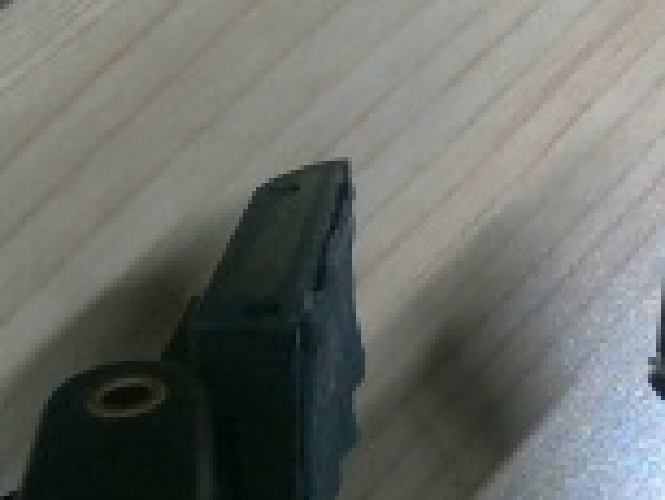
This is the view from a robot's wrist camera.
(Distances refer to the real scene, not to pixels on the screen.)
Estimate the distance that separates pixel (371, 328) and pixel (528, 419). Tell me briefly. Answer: Somewhere around 2.5 cm.
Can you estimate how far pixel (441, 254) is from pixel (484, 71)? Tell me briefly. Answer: roughly 2.9 cm
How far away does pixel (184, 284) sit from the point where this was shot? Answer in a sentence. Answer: I'd estimate 13.1 cm.
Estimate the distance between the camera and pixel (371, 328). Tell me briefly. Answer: Estimated at 13.0 cm.
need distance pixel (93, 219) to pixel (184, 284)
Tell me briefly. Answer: Estimated: 1.6 cm.
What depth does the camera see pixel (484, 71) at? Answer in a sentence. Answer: It's roughly 13.8 cm from the lens.
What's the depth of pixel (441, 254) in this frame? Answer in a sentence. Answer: It's about 13.2 cm away.
